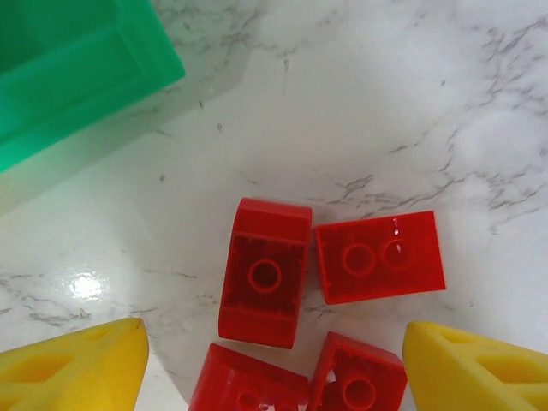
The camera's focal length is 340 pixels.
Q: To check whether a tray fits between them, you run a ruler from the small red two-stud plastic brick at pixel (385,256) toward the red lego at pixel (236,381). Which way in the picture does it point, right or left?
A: left
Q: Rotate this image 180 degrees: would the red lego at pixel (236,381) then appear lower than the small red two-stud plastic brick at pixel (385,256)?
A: no
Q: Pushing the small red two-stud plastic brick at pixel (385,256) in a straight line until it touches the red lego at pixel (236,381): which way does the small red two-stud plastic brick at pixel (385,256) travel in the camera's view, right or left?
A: left
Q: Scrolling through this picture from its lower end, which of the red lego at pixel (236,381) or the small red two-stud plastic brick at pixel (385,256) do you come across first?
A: the red lego
